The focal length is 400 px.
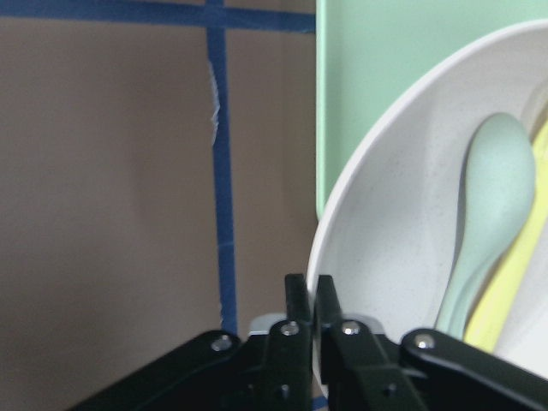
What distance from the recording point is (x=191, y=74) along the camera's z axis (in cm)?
21.4

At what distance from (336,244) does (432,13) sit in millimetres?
184

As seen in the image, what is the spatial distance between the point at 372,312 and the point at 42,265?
0.537ft

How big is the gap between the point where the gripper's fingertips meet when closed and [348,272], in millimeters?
23

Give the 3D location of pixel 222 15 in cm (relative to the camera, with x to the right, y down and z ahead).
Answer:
(-3.2, -10.1, 21.5)

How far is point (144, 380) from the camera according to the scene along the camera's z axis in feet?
0.30

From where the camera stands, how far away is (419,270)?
0.618ft

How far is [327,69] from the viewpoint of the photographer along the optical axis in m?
0.24

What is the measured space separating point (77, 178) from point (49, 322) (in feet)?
0.25

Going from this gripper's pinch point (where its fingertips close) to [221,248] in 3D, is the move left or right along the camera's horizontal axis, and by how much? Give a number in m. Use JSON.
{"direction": "left", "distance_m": 0.047}

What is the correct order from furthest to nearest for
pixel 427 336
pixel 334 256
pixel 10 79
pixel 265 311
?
pixel 265 311 → pixel 10 79 → pixel 334 256 → pixel 427 336

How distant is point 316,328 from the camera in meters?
0.13

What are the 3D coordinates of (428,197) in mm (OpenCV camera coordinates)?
(66, -3, 179)

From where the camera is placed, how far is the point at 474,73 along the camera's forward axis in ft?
0.52

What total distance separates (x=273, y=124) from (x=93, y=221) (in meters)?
0.11

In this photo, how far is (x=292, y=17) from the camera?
228mm

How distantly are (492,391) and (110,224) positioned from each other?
7.28 inches

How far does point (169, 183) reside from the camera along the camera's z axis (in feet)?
0.71

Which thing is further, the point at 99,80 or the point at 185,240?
the point at 185,240

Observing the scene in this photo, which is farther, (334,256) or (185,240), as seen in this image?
(185,240)

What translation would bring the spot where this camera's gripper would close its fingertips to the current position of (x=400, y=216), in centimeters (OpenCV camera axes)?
(4.1, -3.3, 1.6)

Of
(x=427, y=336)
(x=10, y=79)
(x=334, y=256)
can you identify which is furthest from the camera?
(x=10, y=79)

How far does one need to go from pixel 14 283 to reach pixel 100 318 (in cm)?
4.5

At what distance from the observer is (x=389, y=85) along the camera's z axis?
254mm

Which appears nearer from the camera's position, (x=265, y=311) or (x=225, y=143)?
(x=225, y=143)

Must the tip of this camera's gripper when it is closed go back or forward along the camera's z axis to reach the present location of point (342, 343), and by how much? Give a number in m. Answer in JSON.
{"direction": "back", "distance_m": 0.050}

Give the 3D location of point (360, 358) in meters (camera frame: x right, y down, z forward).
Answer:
(0.020, 0.038, 0.100)
